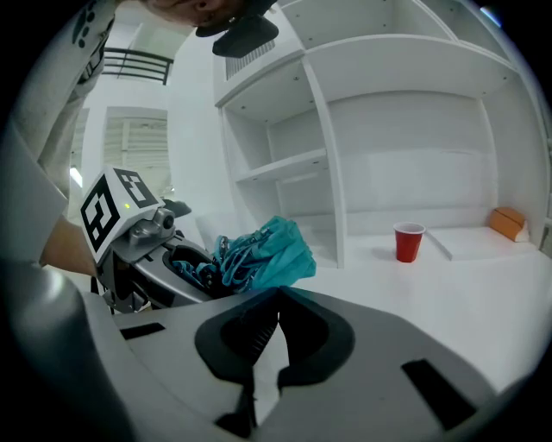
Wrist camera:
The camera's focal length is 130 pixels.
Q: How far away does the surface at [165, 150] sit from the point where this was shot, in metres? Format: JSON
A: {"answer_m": 2.156}
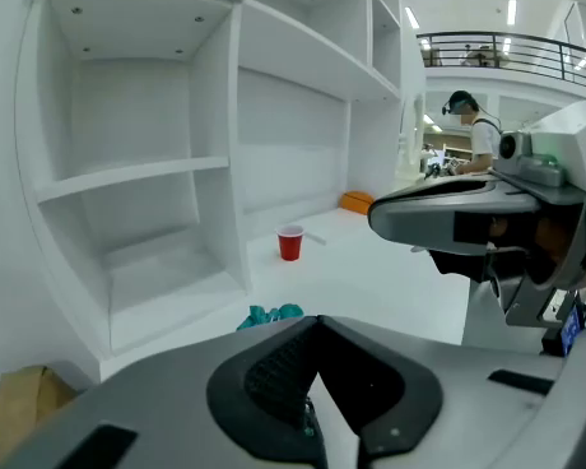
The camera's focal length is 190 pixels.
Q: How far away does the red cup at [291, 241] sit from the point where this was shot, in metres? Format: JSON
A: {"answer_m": 0.466}
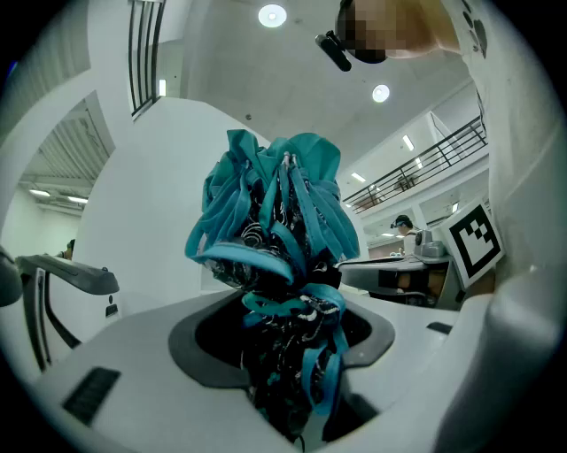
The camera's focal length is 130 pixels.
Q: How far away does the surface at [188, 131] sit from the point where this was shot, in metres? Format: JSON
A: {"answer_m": 1.319}
